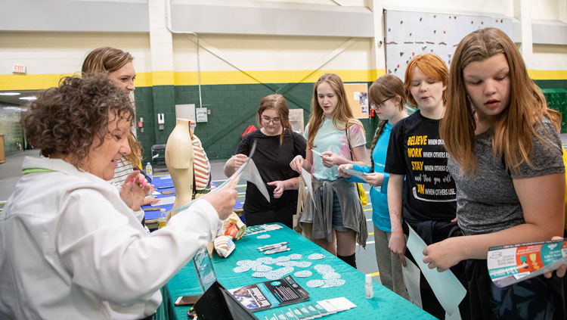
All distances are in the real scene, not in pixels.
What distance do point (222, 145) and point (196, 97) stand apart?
1323mm

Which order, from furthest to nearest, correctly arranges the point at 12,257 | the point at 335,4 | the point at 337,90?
the point at 335,4 → the point at 337,90 → the point at 12,257

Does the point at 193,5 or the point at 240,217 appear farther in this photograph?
the point at 193,5

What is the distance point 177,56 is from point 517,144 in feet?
28.8

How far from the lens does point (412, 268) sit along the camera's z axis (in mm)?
1603

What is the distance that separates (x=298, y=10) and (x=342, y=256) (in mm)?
8153

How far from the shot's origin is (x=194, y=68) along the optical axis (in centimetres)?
920

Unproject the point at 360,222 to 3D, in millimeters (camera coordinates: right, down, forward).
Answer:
(518, 424, 2660)

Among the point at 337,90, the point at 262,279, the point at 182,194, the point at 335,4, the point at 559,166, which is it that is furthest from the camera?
the point at 335,4

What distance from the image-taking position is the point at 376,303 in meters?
1.46

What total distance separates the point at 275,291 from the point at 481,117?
992 mm

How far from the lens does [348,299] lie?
1.51 m

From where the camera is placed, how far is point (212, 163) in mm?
9633

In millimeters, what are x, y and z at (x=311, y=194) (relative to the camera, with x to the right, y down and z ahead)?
(179, 220, 2488)

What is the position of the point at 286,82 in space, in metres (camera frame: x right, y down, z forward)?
(0.09, -1.95, 9.97)

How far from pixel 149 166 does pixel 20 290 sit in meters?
3.39

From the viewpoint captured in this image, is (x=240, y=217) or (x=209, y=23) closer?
(x=240, y=217)

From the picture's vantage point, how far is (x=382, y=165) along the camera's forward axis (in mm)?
2381

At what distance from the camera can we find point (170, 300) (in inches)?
64.9

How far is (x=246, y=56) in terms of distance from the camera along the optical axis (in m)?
9.53

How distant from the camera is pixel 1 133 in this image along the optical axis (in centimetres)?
846

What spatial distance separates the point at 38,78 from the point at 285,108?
7.53 meters
